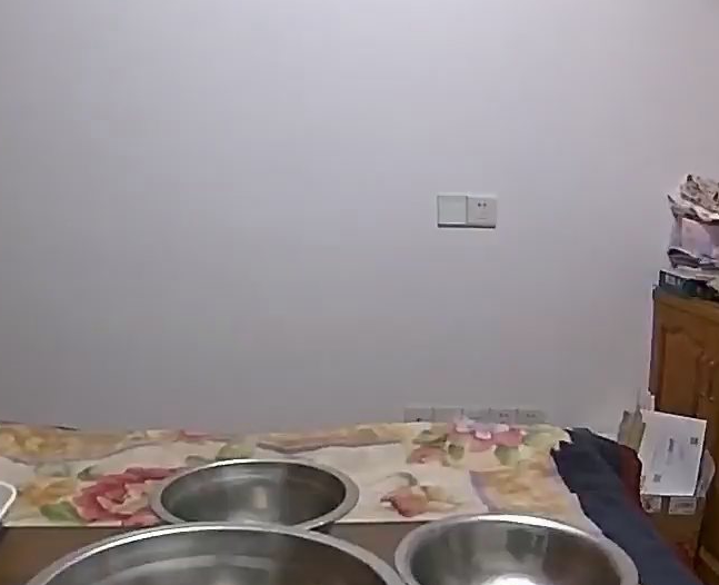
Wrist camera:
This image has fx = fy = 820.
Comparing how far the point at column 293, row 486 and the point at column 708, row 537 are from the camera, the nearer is the point at column 293, row 486.
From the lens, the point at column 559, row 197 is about 2.26 meters away.
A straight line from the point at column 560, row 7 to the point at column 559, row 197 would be 0.55 meters long.
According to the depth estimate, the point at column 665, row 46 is 2.24 meters from the camera.
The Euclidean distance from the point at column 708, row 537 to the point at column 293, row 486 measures 1.72 meters.
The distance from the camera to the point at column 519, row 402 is 2.31 meters.
